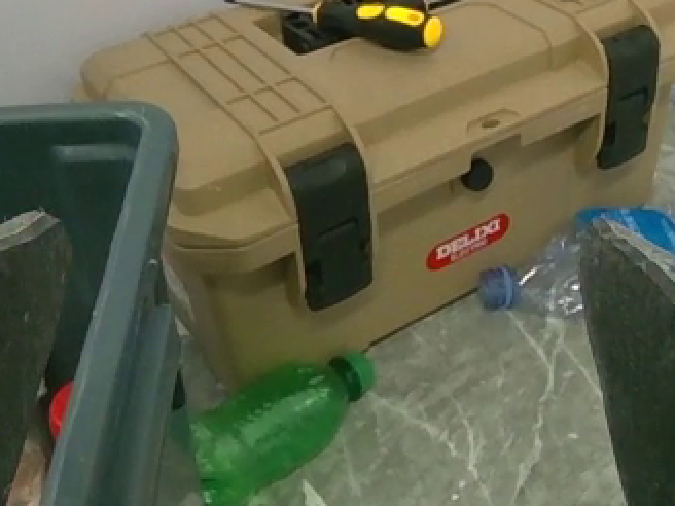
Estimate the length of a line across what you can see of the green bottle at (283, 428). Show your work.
Actual span ≈ 6.2 cm
Opposite edges: (252, 383), (306, 461)
Apparent span = √((306 − 252)² + (461 − 383)²) = 95 px
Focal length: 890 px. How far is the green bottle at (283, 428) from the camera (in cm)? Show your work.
Distance = focal length × actual span / apparent span = 890 × 6.2 / 95 = 58.1 cm
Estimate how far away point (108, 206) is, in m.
0.330
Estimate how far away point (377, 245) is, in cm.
58.4
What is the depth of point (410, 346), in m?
0.678
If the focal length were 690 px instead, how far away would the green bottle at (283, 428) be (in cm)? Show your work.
Distance = focal length × actual span / apparent span = 690 × 6.2 / 95 = 45.0 cm
